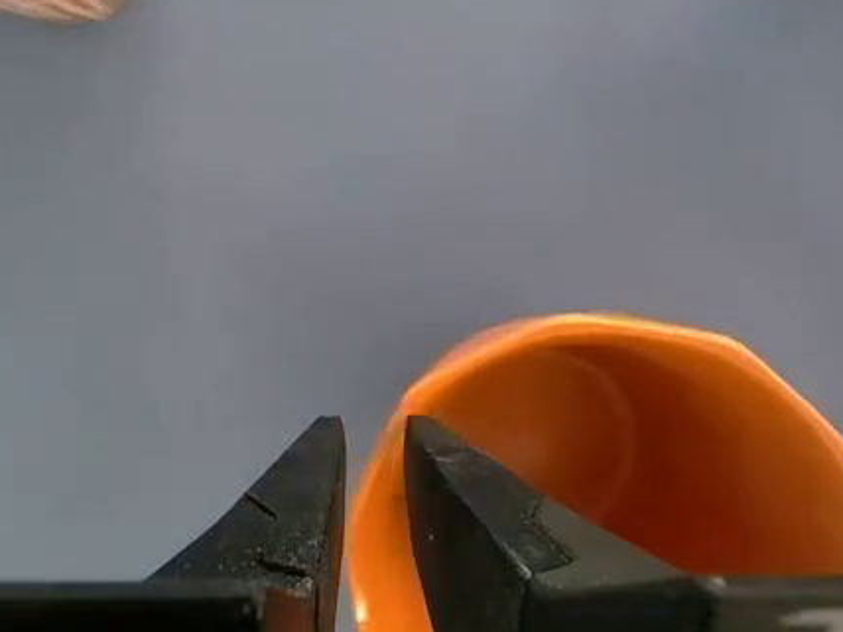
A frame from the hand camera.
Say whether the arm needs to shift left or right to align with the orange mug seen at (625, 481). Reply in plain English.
For alignment with the orange mug seen at (625, 481), the direction of travel is right.
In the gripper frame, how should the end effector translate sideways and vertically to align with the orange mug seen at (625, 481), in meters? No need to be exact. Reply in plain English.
The in-plane displacement from the gripper axis to the orange mug seen at (625, 481) amounts to 0.07 meters right and 0.04 meters down.
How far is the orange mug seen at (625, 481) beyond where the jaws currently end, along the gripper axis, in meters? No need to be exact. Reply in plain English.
In the pointing direction, the distance still to close between the jaws and the orange mug seen at (625, 481) is 0.05 meters.
